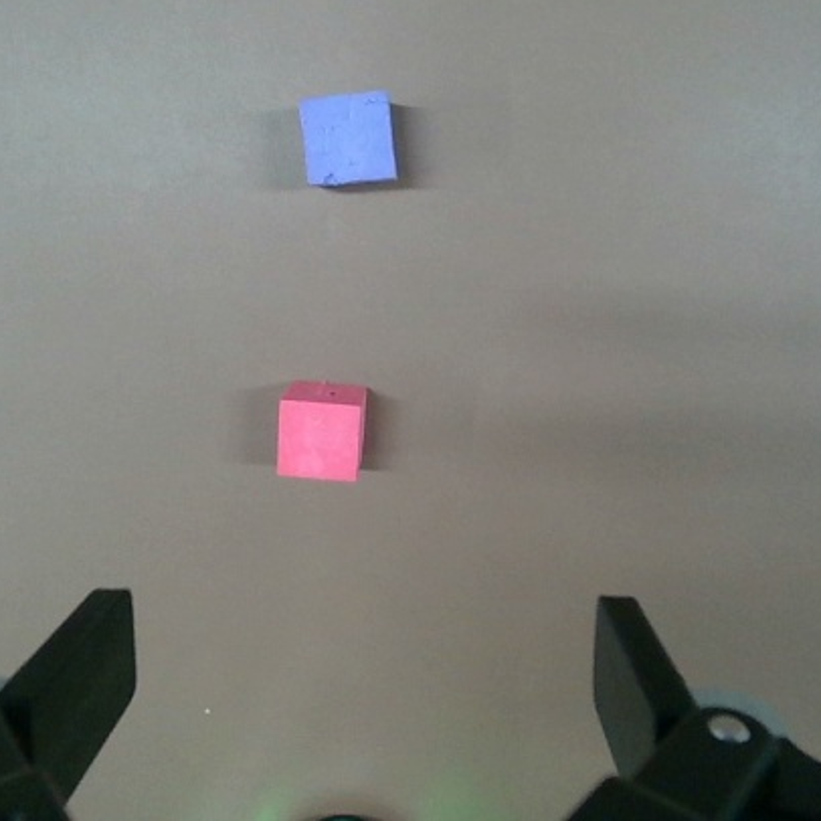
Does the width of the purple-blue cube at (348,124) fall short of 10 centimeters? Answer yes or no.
Yes.
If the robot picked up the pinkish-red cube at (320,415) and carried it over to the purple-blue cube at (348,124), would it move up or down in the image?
Up.
